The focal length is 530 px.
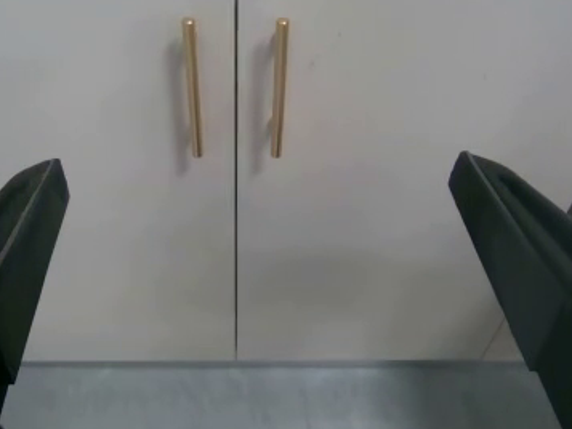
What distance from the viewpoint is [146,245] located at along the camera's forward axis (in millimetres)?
619

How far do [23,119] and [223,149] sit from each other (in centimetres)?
20.1

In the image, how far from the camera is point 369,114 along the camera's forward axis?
500 mm

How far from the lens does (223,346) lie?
2.685 feet

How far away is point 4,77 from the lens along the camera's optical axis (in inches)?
17.74

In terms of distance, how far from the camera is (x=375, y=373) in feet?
3.01

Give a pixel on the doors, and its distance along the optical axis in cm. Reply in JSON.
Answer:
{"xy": [32, 111], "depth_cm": 48.0}

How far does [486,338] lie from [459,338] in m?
0.04

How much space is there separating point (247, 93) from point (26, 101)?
213 millimetres

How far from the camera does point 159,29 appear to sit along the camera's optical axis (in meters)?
0.43

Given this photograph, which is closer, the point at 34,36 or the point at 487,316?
the point at 34,36

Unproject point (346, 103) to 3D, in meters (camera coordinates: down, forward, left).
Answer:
(-0.103, 0.488, -0.054)

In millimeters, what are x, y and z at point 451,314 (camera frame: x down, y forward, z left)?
(138, 762, -225)

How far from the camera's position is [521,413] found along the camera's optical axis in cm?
91.3

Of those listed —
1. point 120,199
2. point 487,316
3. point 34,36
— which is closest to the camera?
point 34,36

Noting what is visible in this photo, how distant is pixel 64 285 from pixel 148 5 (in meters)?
0.41

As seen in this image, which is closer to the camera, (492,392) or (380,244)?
(380,244)

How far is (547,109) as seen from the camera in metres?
0.52
